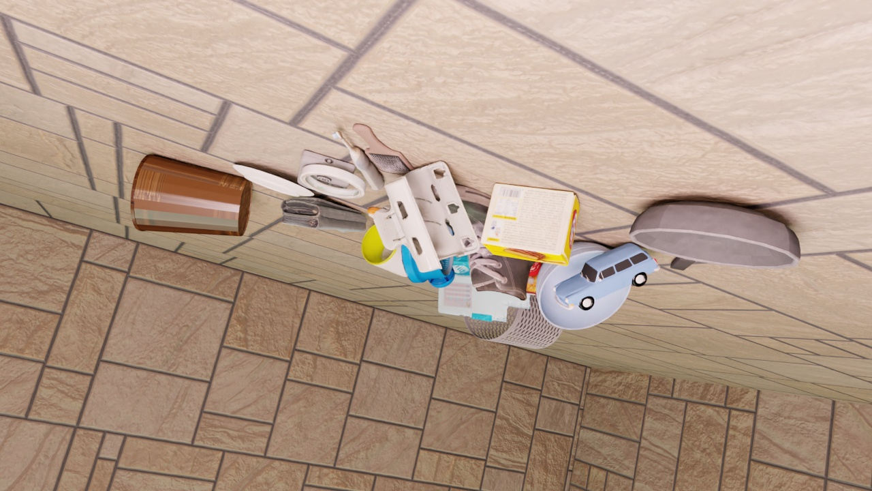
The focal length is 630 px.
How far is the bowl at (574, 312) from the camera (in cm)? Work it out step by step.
Edge pixels: (537, 299), (609, 249)
Real span parallel to the image plane ≈ 13.8 cm
Apparent span = √((609 - 537)² + (299 - 249)²) = 88 px
Depth = focal length × real span / apparent span = 630 × 13.8 / 88 = 98.8 cm
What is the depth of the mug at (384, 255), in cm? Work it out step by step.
Edge pixels: (362, 238), (406, 275)
Real span parallel to the image plane ≈ 11.1 cm
Apparent span = √((406 - 362)² + (275 - 238)²) = 57 px
Depth = focal length × real span / apparent span = 630 × 11.1 / 57 = 122.7 cm
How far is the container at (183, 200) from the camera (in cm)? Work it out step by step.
Edge pixels: (131, 191), (250, 204)
Real span parallel to the image plane ≈ 20.6 cm
Apparent span = √((250 - 131)² + (204 - 191)²) = 120 px
Depth = focal length × real span / apparent span = 630 × 20.6 / 120 = 108.2 cm
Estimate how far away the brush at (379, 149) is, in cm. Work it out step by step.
Edge pixels: (353, 125), (409, 171)
Real span parallel to the image plane ≈ 9.0 cm
Apparent span = √((409 - 353)² + (171 - 125)²) = 72 px
Depth = focal length × real span / apparent span = 630 × 9.0 / 72 = 78.8 cm
